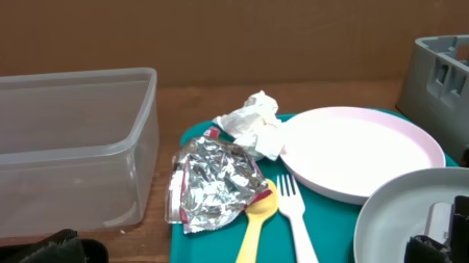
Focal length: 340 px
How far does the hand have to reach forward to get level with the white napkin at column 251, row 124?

About 27.3 cm.

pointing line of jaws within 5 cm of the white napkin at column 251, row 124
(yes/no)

No

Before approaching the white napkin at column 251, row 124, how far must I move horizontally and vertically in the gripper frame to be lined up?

Right by 0.7 cm / down by 9.0 cm.

